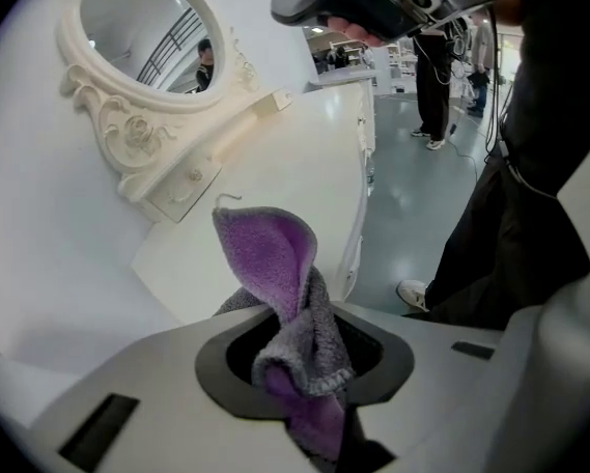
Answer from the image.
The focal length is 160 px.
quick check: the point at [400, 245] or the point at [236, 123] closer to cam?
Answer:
The point at [236, 123] is the nearer one.
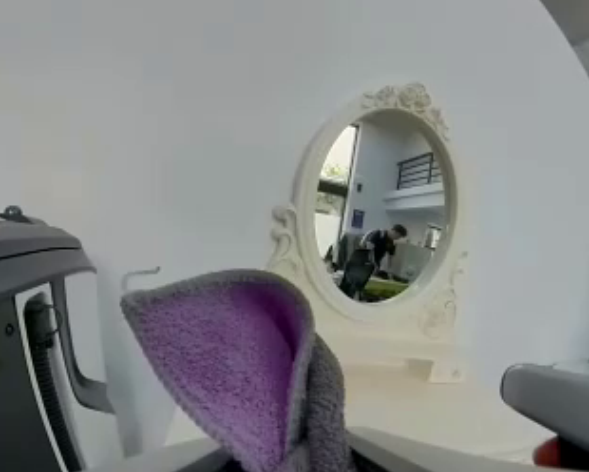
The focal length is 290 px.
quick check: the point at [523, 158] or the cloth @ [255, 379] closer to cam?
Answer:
The cloth @ [255, 379] is the nearer one.
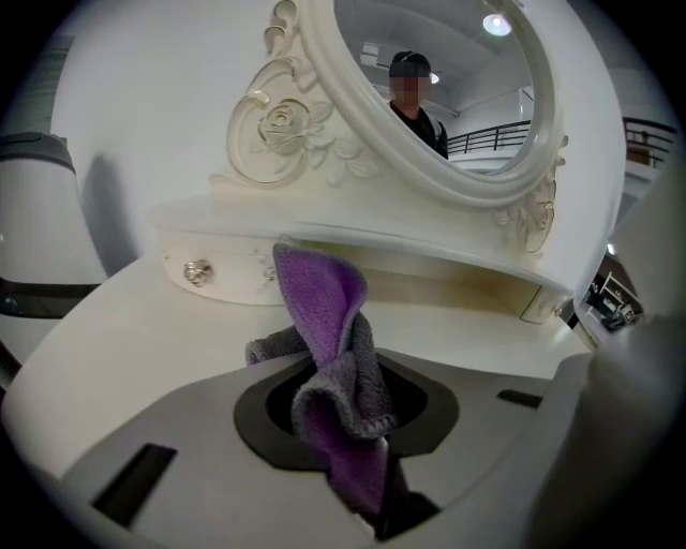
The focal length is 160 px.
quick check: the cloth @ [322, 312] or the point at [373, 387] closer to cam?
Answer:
The point at [373, 387] is the nearer one.
